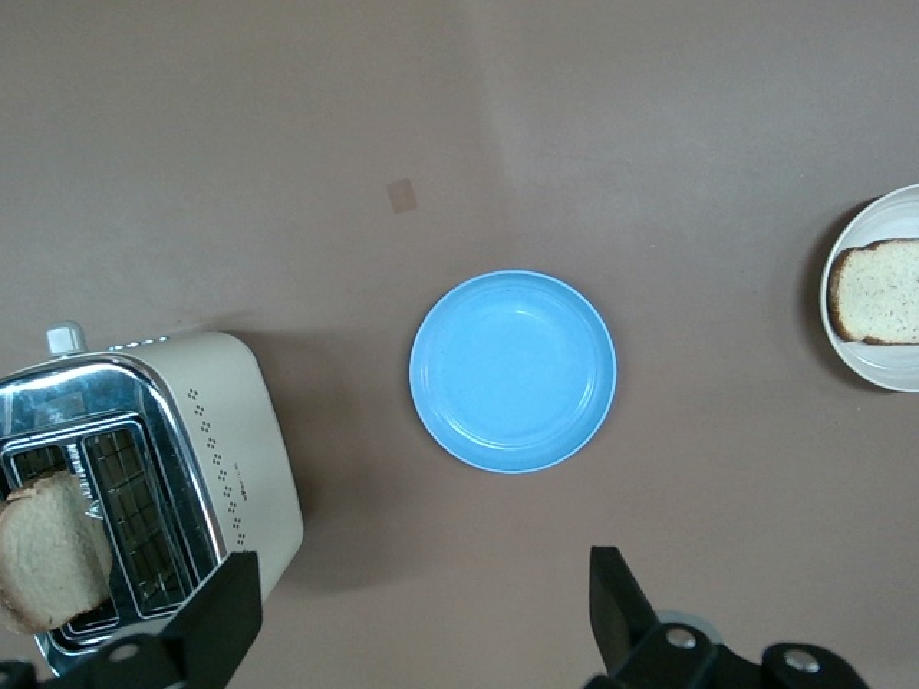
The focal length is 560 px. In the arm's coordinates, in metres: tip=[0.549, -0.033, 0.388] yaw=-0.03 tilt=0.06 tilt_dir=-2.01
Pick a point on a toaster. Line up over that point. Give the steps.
Toaster: at (164, 429)
Where the gripper would land: (463, 358)
Gap right in the picture ≈ -0.202 m
Gap up in the picture ≈ -0.020 m
Picture right, in the arm's axes = (cos(yaw), sin(yaw)) = (cos(-0.03), sin(-0.03)) = (1.000, -0.030)
Picture up, in the arm's axes = (-sin(yaw), cos(yaw)) = (0.030, 1.000)
Move = gap right * picture right + gap up * picture up = -0.202 * (1.000, -0.030) + (-0.020) * (0.030, 1.000) = (-0.203, -0.014) m
New position = tip + move = (0.549, -0.033) + (-0.203, -0.014) = (0.346, -0.047) m
Length of the move = sqrt((-0.203)^2 + (-0.014)^2) = 0.203 m
Already lined up (within 0.02 m)? 0.203 >= 0.02, so no
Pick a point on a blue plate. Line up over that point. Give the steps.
Blue plate: at (511, 366)
Where the gripper would land: (463, 358)
Gap right in the picture ≈ 0.048 m
Gap up in the picture ≈ -0.009 m
Picture right, in the arm's axes = (cos(yaw), sin(yaw)) = (cos(-0.03), sin(-0.03)) = (1.000, -0.030)
Picture up, in the arm's axes = (-sin(yaw), cos(yaw)) = (0.030, 1.000)
Move = gap right * picture right + gap up * picture up = 0.048 * (1.000, -0.030) + (-0.009) * (0.030, 1.000) = (0.048, -0.010) m
New position = tip + move = (0.549, -0.033) + (0.048, -0.010) = (0.597, -0.043) m
Length of the move = sqrt(0.048^2 + (-0.010)^2) = 0.049 m
Already lined up (within 0.02 m)? 0.049 >= 0.02, so no
